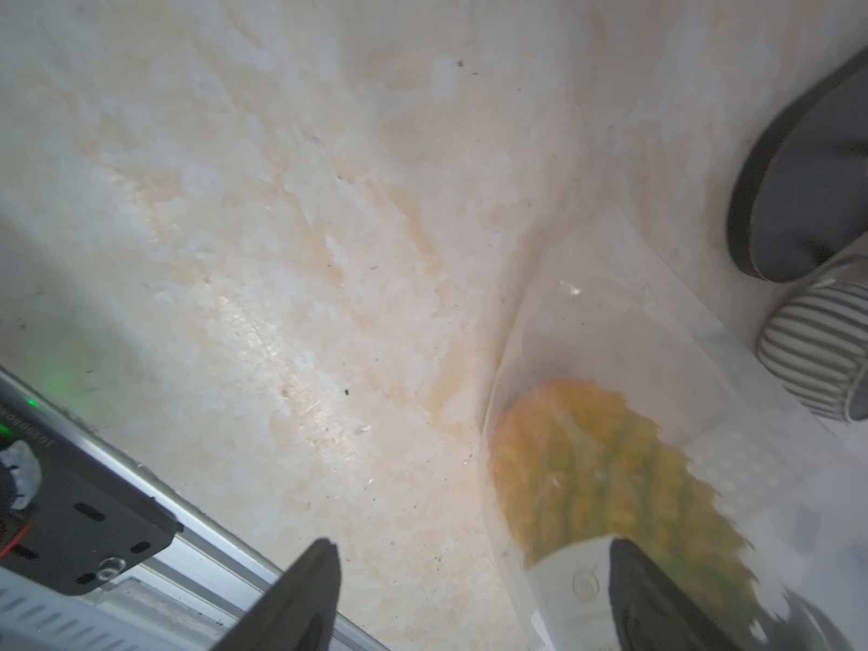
Input: Is the cup seen at (846, 340) left or right of the gripper, and by how much?
Output: Right: 28.3 cm.
Input: How far does the arm still need to advance before the fingertips are even with the cup seen at (846, 340)?
Output: 17.6 cm.
